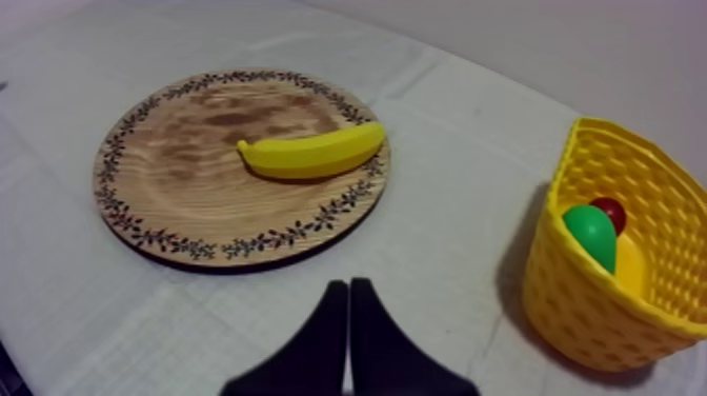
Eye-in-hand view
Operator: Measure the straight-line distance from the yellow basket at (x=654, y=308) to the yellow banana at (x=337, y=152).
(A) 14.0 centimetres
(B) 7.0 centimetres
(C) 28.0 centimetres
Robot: C
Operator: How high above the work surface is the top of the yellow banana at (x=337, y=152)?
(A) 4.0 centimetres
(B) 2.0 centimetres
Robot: A
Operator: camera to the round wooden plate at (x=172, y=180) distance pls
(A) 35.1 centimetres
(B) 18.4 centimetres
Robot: A
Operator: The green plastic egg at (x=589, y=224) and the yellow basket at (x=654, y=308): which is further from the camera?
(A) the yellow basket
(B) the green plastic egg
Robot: B
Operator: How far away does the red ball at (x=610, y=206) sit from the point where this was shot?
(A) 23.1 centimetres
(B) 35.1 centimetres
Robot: B
